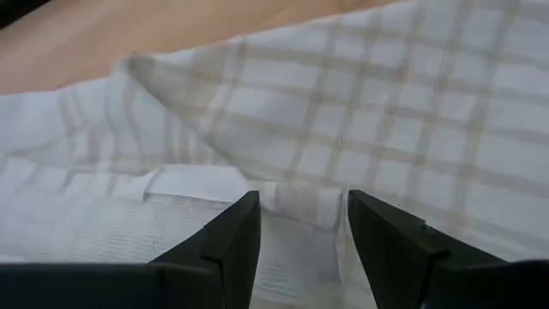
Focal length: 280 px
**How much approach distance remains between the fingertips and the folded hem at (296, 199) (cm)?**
About 2.3cm

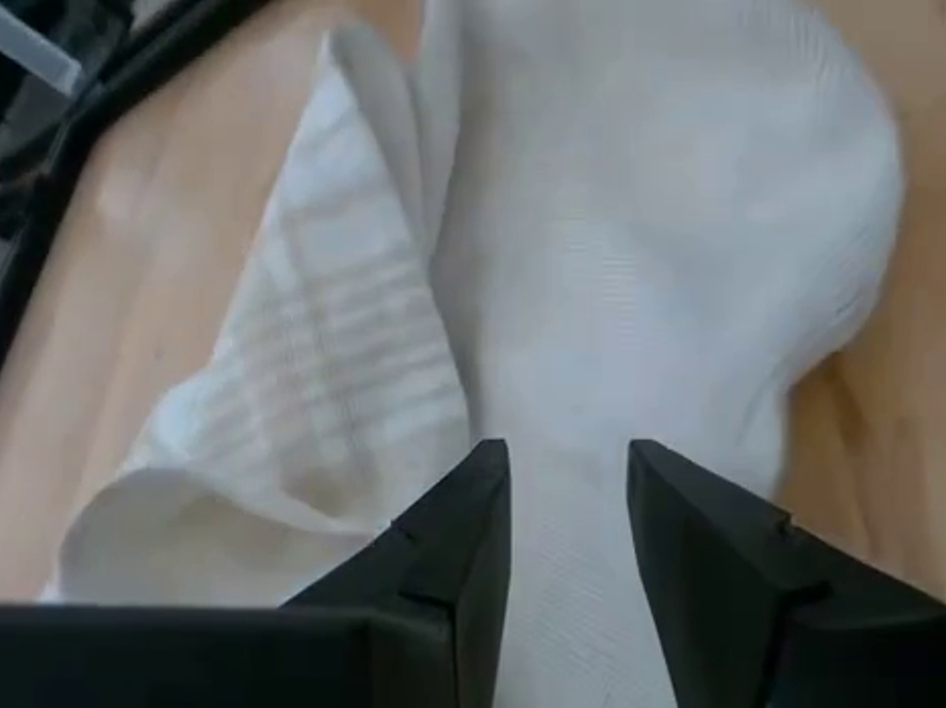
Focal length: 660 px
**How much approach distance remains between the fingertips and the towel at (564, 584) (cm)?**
About 3.1cm

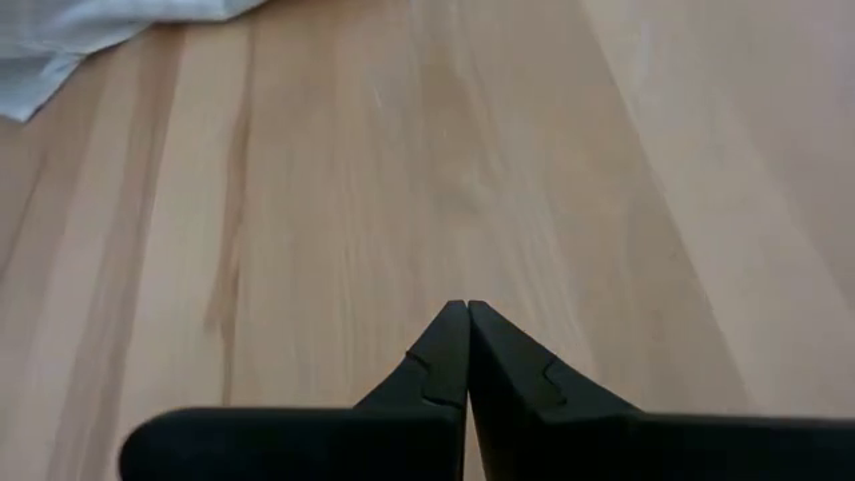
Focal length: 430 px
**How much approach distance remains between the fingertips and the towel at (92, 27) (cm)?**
About 18.9cm

